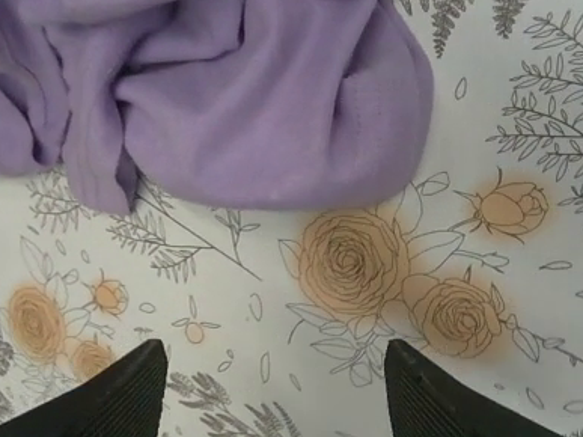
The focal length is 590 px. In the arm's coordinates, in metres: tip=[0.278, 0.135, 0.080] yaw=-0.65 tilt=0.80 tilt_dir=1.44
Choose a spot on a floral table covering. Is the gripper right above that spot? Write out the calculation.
Floral table covering: at (568, 255)
Spot straight below the gripper: (364, 298)
Error right in the picture ≈ 0.063 m
Error up in the picture ≈ 0.021 m
Picture right, in the arm's axes = (cos(yaw), sin(yaw)) = (cos(-0.65), sin(-0.65)) = (0.796, -0.605)
Picture up, in the arm's axes = (-sin(yaw), cos(yaw)) = (0.605, 0.796)
Move = error right · picture right + error up · picture up = 0.063 · (0.796, -0.605) + 0.021 · (0.605, 0.796) = (0.063, -0.021) m
Goal = tip + move = (0.278, 0.135) + (0.063, -0.021) = (0.341, 0.114) m
Distance to move = √(0.063² + (-0.021)²) = 0.066 m
Lined up (within 0.02 m)? 0.066 ≥ 0.02, so no
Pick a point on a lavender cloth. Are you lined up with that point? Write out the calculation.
Lavender cloth: at (240, 61)
Spot straight below the gripper: (364, 298)
Error right in the picture ≈ -0.033 m
Error up in the picture ≈ 0.078 m
Picture right, in the arm's axes = (cos(yaw), sin(yaw)) = (cos(-0.65), sin(-0.65)) = (0.796, -0.605)
Picture up, in the arm's axes = (-sin(yaw), cos(yaw)) = (0.605, 0.796)
Move = error right · picture right + error up · picture up = -0.033 · (0.796, -0.605) + 0.078 · (0.605, 0.796) = (0.021, 0.082) m
Goal = tip + move = (0.278, 0.135) + (0.021, 0.082) = (0.299, 0.217) m
Distance to move = √(0.021² + 0.082²) = 0.085 m
Lined up (within 0.02 m)? 0.085 ≥ 0.02, so no
